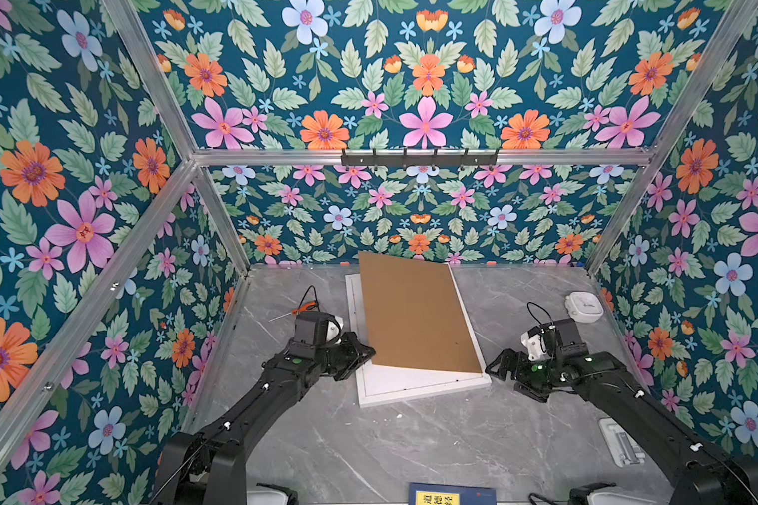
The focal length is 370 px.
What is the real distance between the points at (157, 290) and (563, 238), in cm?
115.5
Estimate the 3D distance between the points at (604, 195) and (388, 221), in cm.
63.1
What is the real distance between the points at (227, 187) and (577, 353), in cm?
98.0
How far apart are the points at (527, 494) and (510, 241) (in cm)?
73.3
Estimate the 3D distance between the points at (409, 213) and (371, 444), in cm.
65.7
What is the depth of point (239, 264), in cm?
122.6
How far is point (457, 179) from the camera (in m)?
1.02
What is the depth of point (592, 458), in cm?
84.4
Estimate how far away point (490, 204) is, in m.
1.08
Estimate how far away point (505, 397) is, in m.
0.94
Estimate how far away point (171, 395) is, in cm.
90.1
